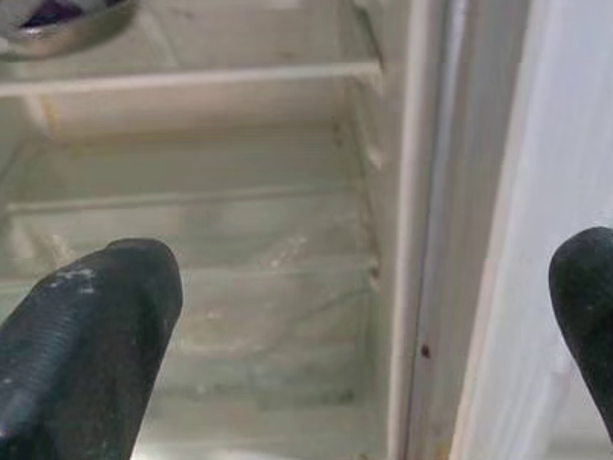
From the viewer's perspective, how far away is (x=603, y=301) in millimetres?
85

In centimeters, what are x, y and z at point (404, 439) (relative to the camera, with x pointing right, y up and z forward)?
(8.9, -19.1, 56.3)

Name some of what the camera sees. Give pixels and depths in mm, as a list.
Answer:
- metal bowl [37,3]: 464 mm

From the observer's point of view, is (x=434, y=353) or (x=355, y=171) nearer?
(x=434, y=353)

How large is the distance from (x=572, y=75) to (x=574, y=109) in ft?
0.04

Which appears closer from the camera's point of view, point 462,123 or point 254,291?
point 462,123

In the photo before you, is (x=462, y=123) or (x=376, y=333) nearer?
(x=462, y=123)

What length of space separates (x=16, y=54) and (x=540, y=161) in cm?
35.9

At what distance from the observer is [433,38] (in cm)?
31.7

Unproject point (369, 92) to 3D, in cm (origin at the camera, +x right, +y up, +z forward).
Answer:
(5.0, 11.0, 50.0)

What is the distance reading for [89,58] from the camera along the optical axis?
17.82 inches

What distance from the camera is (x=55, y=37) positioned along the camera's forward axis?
1.445ft

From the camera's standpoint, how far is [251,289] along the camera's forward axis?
56.6cm

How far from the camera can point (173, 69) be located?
43.4 cm

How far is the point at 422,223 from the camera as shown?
393mm

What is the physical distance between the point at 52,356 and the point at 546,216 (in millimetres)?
250

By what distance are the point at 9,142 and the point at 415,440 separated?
51.5cm

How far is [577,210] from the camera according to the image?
25.0 centimetres
